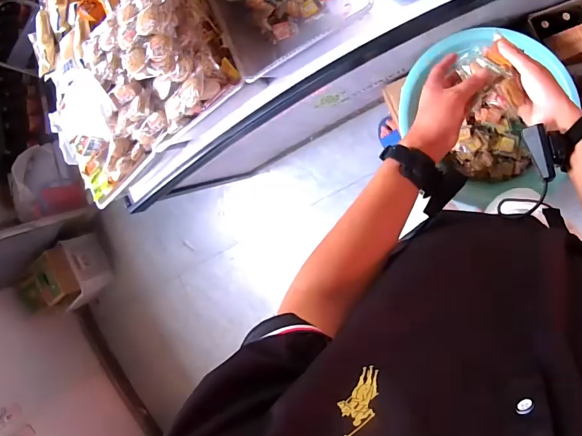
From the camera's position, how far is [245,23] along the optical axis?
870mm

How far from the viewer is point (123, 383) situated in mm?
2793

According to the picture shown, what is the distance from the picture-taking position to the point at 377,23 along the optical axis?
2.412 ft

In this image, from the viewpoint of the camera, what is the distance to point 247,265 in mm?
1835

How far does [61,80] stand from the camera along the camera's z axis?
3.072ft

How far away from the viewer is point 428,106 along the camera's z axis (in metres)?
0.464

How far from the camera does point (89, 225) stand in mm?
2373

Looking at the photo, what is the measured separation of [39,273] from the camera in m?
2.425

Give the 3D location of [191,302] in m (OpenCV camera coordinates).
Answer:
(-0.542, 0.436, 2.041)

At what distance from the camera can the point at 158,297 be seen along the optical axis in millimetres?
2175

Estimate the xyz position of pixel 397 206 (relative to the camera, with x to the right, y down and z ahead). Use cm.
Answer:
(11.7, -1.3, 42.7)
